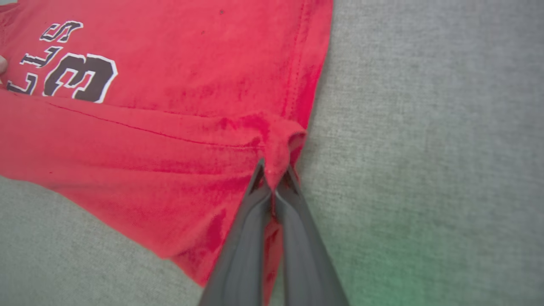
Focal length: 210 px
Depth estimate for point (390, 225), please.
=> approximately 0.086 m
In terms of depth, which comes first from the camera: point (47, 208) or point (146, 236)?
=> point (146, 236)
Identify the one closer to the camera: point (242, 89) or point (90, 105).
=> point (242, 89)
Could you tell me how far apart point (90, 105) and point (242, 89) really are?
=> approximately 0.114 m
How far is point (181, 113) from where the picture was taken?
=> approximately 0.123 m
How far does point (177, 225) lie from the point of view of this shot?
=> approximately 0.109 m
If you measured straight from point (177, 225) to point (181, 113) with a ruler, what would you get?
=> approximately 0.063 m
